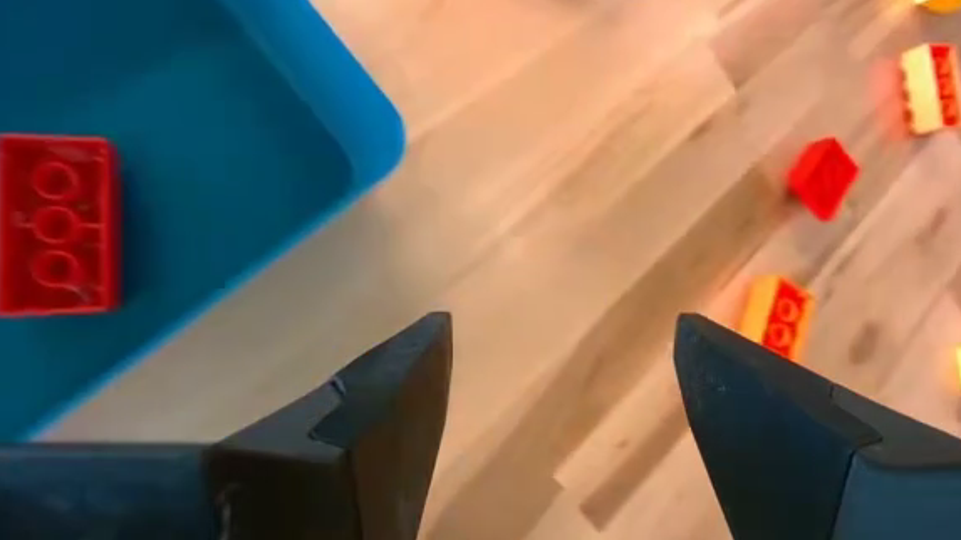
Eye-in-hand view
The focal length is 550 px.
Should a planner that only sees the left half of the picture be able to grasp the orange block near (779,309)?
no

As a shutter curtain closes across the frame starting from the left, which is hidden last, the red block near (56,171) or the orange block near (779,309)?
the orange block

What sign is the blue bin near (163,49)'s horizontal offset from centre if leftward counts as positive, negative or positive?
positive

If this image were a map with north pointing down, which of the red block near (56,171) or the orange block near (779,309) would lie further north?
the orange block

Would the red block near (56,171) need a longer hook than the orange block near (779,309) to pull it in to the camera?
no

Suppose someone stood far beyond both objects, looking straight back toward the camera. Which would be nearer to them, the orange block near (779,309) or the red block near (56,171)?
the orange block

